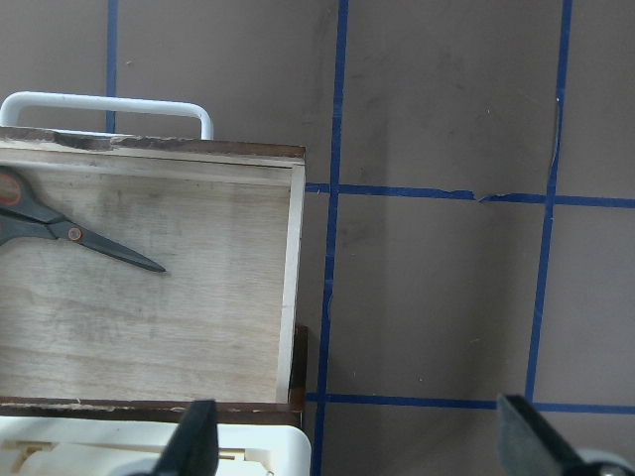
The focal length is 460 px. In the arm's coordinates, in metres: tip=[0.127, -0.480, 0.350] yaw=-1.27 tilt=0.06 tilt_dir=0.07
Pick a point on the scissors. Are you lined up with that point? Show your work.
Scissors: at (25, 217)
Spot straight below the gripper: (329, 278)
Error right in the image ≈ -0.256 m
Error up in the image ≈ 0.074 m
Image right, in the arm's axes = (cos(yaw), sin(yaw)) = (cos(-1.27), sin(-1.27)) = (0.296, -0.955)
Image up, in the arm's axes = (-sin(yaw), cos(yaw)) = (0.955, 0.296)
Move = error right × image right + error up × image up = -0.256 × (0.296, -0.955) + 0.074 × (0.955, 0.296) = (-0.005, 0.266) m
Target = tip + move = (0.127, -0.480) + (-0.005, 0.266) = (0.122, -0.214) m
Length of the move = √((-0.005)² + 0.266²) = 0.266 m
Lined up (within 0.02 m)? 0.266 ≥ 0.02, so no
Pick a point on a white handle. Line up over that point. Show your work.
White handle: at (23, 99)
Spot straight below the gripper: (329, 278)
Error right in the image ≈ -0.238 m
Error up in the image ≈ 0.165 m
Image right, in the arm's axes = (cos(yaw), sin(yaw)) = (cos(-1.27), sin(-1.27)) = (0.296, -0.955)
Image up, in the arm's axes = (-sin(yaw), cos(yaw)) = (0.955, 0.296)
Move = error right × image right + error up × image up = -0.238 × (0.296, -0.955) + 0.165 × (0.955, 0.296) = (0.087, 0.276) m
Target = tip + move = (0.127, -0.480) + (0.087, 0.276) = (0.214, -0.204) m
Length of the move = √(0.087² + 0.276²) = 0.289 m
Lined up before the move (within 0.02 m)? 0.289 ≥ 0.02, so no
